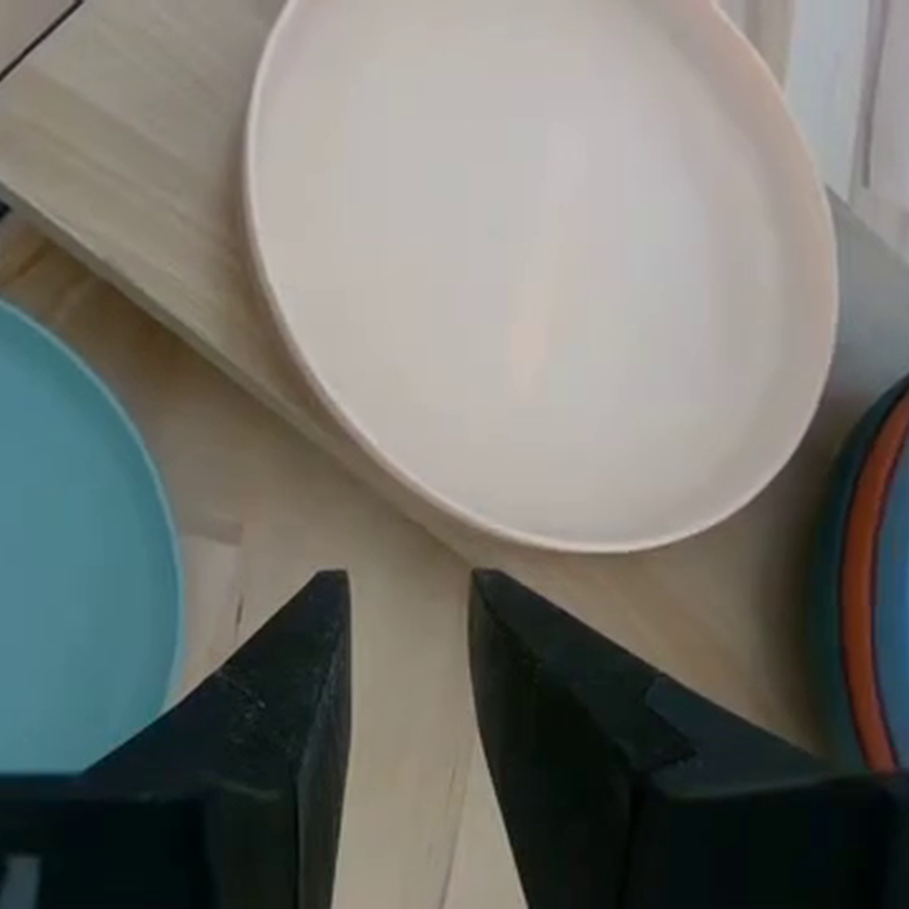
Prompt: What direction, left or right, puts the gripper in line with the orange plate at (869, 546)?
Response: right

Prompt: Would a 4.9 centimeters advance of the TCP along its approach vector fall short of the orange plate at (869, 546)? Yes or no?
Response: yes

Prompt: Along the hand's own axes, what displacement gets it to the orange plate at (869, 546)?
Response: right: 13.5 centimeters / down: 4.7 centimeters / forward: 10.7 centimeters

